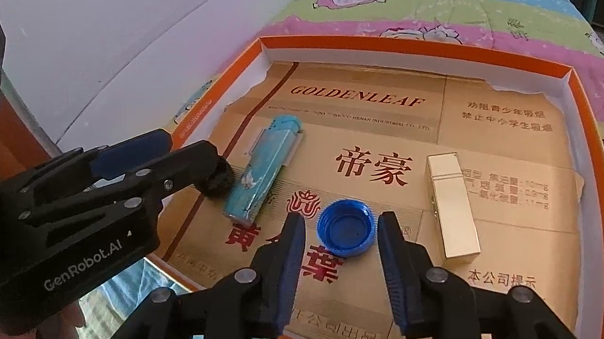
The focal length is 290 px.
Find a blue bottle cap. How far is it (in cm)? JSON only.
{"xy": [347, 227], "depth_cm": 15.3}
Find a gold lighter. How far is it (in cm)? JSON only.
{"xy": [455, 206], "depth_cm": 13.6}
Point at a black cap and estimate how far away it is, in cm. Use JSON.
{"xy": [218, 182], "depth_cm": 18.3}
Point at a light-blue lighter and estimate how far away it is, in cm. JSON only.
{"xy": [265, 173], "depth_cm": 17.7}
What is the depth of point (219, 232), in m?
0.169
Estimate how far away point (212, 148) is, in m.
0.141
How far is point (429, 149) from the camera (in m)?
0.183
